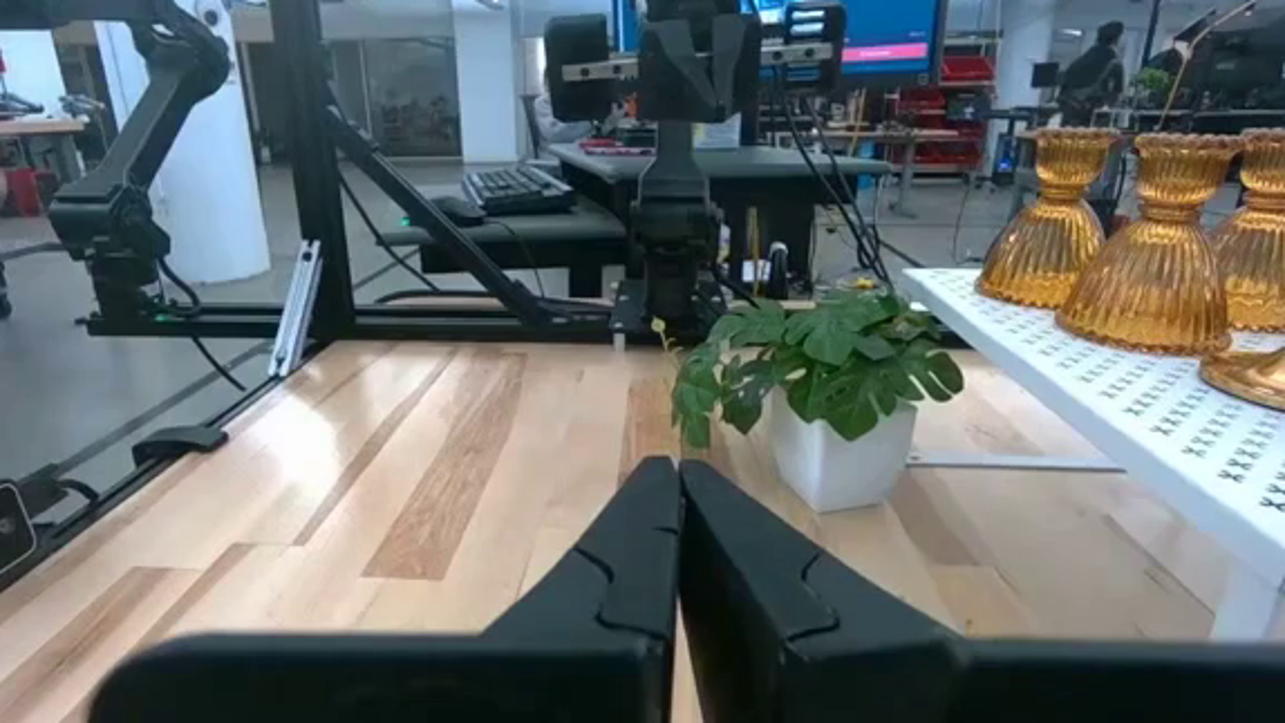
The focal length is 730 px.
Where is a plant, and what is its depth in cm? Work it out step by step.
Location: (854, 357)
Endpoints: (679, 372), (952, 360)
Size in the image = √((952 - 679)² + (372 - 360)²) = 273 px
True size ≈ 15.7 cm
Depth = focal length × true size / size in the image = 730 × 15.7 / 273 = 42.0 cm
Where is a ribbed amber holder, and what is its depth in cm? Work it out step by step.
Location: (1147, 296)
Endpoints: (1142, 349), (1152, 134)
Size in the image = √((1152 - 1142)² + (349 - 134)²) = 215 px
True size ≈ 9.7 cm
Depth = focal length × true size / size in the image = 730 × 9.7 / 215 = 32.9 cm
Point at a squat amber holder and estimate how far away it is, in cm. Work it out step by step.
Location: (1265, 240)
Endpoints: (1268, 130), (1268, 330)
Size in the image = 330 - 130 = 200 px
True size ≈ 9.6 cm
Depth = focal length × true size / size in the image = 730 × 9.6 / 200 = 35.0 cm
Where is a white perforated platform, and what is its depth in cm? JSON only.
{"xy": [1225, 453], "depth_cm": 23.1}
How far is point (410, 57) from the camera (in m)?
4.348
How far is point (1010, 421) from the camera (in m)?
0.576
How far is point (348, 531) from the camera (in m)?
0.436
